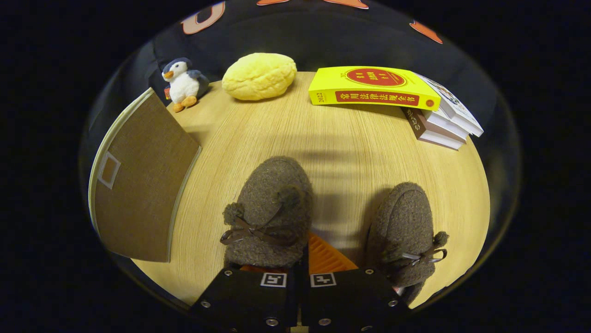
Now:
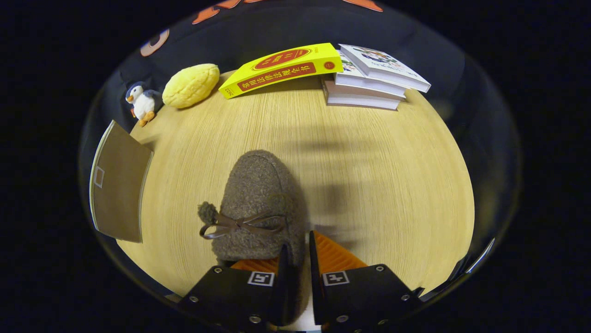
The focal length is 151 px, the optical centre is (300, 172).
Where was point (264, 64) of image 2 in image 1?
[360, 78]
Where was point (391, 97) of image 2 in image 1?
[458, 139]
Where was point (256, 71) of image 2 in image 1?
[359, 85]
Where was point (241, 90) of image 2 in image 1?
[336, 100]
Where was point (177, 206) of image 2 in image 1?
hidden
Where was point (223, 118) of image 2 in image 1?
[317, 127]
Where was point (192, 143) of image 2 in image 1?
[276, 148]
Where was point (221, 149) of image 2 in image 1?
[328, 166]
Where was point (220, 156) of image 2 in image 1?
[327, 174]
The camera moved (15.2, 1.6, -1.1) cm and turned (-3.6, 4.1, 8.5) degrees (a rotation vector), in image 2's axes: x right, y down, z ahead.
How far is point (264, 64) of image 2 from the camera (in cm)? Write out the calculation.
In image 1: (360, 78)
Lens distortion: too large to triangulate
Depth by eye ≈ 23.9 cm
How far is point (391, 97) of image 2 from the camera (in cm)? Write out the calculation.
In image 1: (458, 139)
Lens distortion: too large to triangulate
Depth by eye ≈ 21.9 cm
